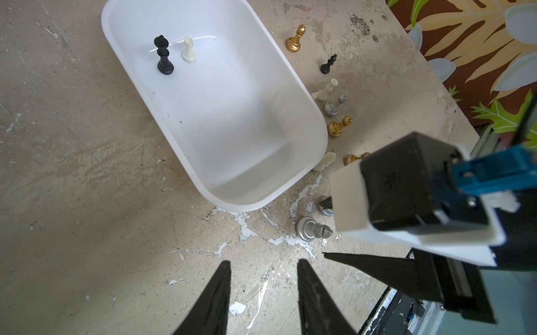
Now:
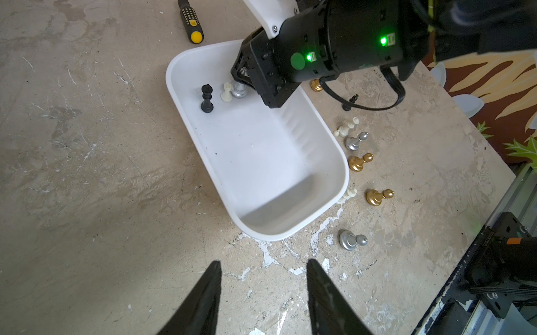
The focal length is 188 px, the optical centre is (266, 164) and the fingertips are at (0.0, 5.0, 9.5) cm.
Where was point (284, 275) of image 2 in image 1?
[264, 246]
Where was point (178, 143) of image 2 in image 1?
[133, 111]
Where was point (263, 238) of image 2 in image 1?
[240, 210]
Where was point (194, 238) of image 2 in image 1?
[161, 217]
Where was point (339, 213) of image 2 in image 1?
[319, 180]
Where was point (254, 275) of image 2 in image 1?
[232, 249]
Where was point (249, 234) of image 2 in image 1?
[224, 207]
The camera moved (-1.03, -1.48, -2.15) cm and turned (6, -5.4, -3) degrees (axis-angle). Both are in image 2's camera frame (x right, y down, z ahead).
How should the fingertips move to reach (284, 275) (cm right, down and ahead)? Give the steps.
Match in image 1: (264, 246)
Lens distortion: small
With the camera's turn undone = (264, 246) rotated by (-6, 5.4, 3) degrees = (277, 271)
Disparity in x = 277 - 284 = -7 px, too small to triangulate
Depth by eye ~ 23.9 cm
Right of the camera ~ 2.4 cm
Down from the camera ~ 13.2 cm
From the fingertips = (right, down, depth) - fingertips = (2.4, 13.2, 23.9) - (0.0, 5.0, 9.5) = (2.4, 8.2, 14.4) cm
Between the fingers? no
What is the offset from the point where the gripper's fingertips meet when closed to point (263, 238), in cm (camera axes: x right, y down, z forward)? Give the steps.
Match in image 1: (240, 210)
Lens distortion: small
With the camera's turn undone = (240, 210) rotated by (-6, 5.4, 3) degrees = (254, 230)
Disparity in x = 254 - 263 = -9 px, too small to triangulate
Depth by eye ~ 18.3 cm
Right of the camera ~ -0.2 cm
Down from the camera ~ 6.8 cm
From the fingertips = (right, down, depth) - fingertips = (-0.2, 6.8, 18.3) - (0.0, 5.0, 9.5) = (-0.2, 1.8, 8.8) cm
Between the fingers? no
